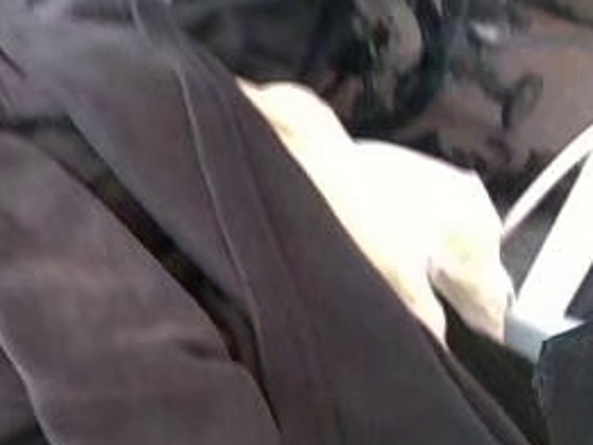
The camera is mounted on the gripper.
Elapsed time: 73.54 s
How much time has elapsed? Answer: 73.54 s
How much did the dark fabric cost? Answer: Can't tell from the photo.
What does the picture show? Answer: A blurry close-up of dark, folded fabric with a brightly lit pale object behind it and white strips at the right.
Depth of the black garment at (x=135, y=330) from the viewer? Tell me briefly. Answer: Maybe 8.0 inches.
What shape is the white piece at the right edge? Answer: Long, narrow strips
